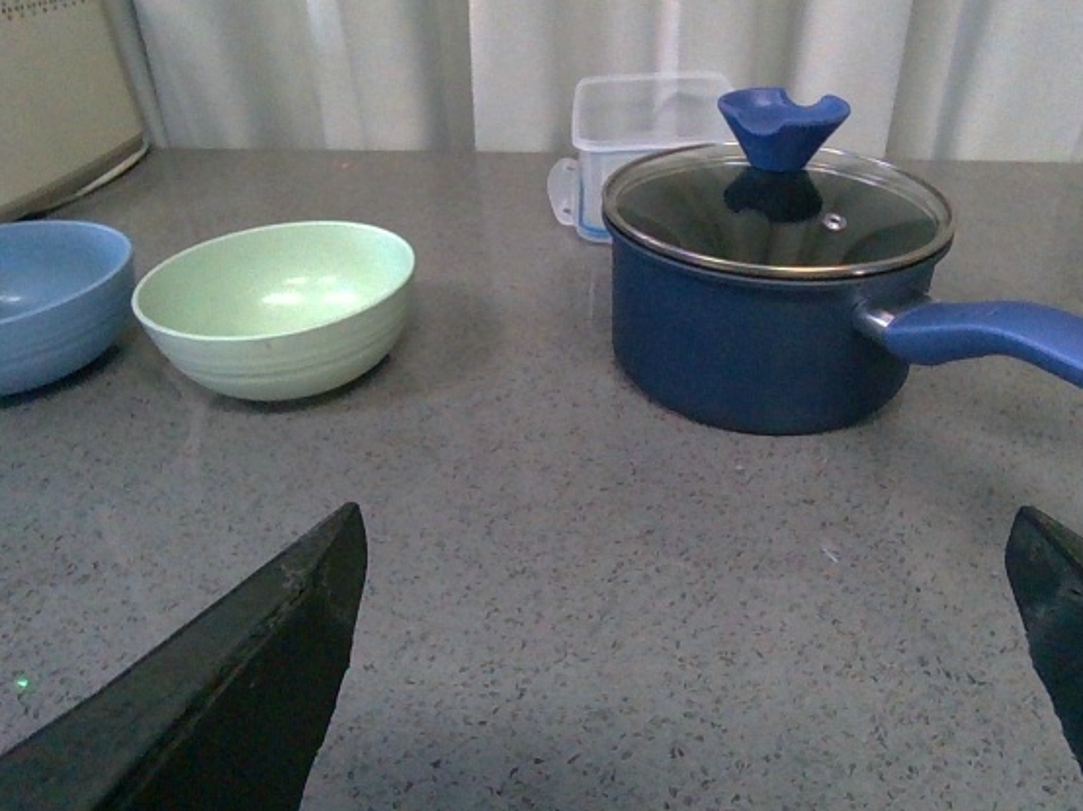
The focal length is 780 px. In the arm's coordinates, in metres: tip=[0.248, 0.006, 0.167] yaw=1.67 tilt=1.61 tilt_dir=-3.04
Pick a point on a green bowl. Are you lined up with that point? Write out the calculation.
Green bowl: pixel (276, 311)
Where the gripper would land, going straight down: below the image
Error right in the image ≈ -0.197 m
Error up in the image ≈ 0.312 m
Image right, in the arm's axes = (cos(yaw), sin(yaw)) = (cos(1.67), sin(1.67)) = (-0.099, 0.995)
Image up, in the arm's axes = (-sin(yaw), cos(yaw)) = (-0.995, -0.099)
Move = error right × image right + error up × image up = -0.197 × (-0.099, 0.995) + 0.312 × (-0.995, -0.099) = (-0.291, -0.227) m
New position = tip + move = (0.248, 0.006) + (-0.291, -0.227) = (-0.043, -0.221) m
Distance to move = √((-0.291)² + (-0.227)²) = 0.369 m
Lined up (within 0.02 m)? 0.369 ≥ 0.02, so no
